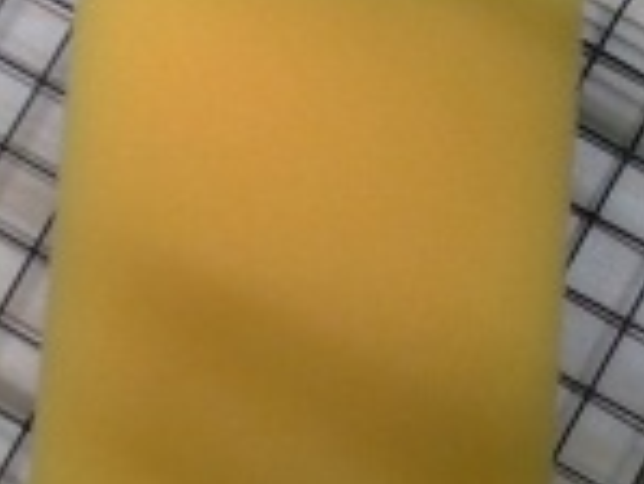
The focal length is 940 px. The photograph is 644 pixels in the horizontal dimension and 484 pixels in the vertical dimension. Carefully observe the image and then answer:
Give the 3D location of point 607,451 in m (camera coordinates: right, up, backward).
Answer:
(0.046, -0.035, -0.160)

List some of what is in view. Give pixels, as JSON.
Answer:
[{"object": "yellow sponge", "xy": [300, 339]}]

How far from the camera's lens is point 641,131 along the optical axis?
0.537 ft

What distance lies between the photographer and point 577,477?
0.519 feet

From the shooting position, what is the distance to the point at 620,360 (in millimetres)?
161

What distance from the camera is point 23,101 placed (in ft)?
0.50

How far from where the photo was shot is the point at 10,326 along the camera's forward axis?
5.94 inches

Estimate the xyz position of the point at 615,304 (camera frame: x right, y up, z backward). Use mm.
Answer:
(48, -10, -161)

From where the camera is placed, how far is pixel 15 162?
0.15 meters

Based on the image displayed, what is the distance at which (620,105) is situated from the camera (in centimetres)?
16.4

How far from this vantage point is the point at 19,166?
6.02 inches
